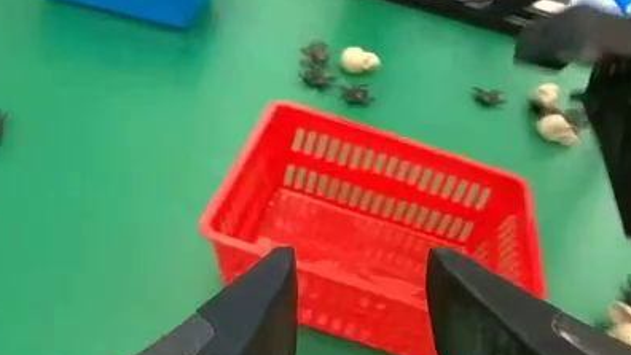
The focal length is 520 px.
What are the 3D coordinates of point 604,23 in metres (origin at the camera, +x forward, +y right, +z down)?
(0.223, 0.125, -0.067)

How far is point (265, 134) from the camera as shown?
0.887 feet

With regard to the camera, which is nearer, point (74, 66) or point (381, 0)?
point (74, 66)

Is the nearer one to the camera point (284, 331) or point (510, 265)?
point (284, 331)

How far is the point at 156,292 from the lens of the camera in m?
0.243

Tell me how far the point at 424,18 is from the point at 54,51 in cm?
39.1

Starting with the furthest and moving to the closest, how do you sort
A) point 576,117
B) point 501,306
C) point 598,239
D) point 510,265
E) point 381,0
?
1. point 381,0
2. point 576,117
3. point 598,239
4. point 510,265
5. point 501,306

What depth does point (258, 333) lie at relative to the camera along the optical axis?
2.73 inches

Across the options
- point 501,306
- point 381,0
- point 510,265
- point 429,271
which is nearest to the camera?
point 501,306

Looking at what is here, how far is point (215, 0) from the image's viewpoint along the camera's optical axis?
0.496 meters

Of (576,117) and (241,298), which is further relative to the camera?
(576,117)

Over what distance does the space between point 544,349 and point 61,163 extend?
0.287 meters

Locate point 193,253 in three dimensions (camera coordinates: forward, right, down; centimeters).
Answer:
(26.5, -6.3, 3.9)

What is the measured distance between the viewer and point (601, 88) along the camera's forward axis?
10.41 inches

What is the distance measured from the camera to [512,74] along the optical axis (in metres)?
0.530

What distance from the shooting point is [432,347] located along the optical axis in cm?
23.2

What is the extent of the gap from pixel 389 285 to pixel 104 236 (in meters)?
0.150

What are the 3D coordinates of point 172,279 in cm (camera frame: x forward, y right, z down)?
(25.0, -7.0, 5.0)

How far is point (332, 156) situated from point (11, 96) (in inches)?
8.14

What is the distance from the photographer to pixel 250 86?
0.396m

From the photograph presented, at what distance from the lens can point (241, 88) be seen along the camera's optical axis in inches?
15.40

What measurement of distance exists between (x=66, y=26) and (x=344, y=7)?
0.282 meters

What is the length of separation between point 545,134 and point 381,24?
0.208 m
